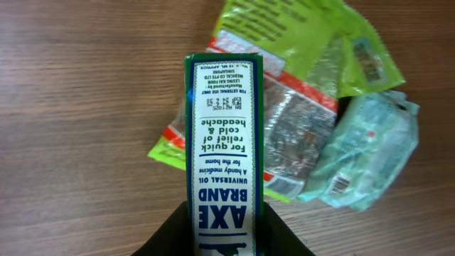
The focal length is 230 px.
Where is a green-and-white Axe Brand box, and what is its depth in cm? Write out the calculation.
Pixel: (223, 135)
Endpoints: (186, 154), (259, 154)
Span in pixels = 259 - 186 = 73 px
Actual span ≈ 2.4 cm
Distance from the camera = focal length × actual span / span in pixels = 230 × 2.4 / 73 = 7.6 cm
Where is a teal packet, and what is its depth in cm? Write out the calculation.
Pixel: (370, 153)
Endpoints: (335, 206), (402, 92)
Span in pixels = √((402 - 335)² + (206 - 92)²) = 132 px
Actual span ≈ 12.1 cm
Distance from the camera = focal length × actual span / span in pixels = 230 × 12.1 / 132 = 21.1 cm
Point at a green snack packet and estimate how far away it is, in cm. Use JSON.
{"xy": [298, 92], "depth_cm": 17.2}
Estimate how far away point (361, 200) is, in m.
0.22
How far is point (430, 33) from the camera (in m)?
0.22
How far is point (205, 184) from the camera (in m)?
0.07
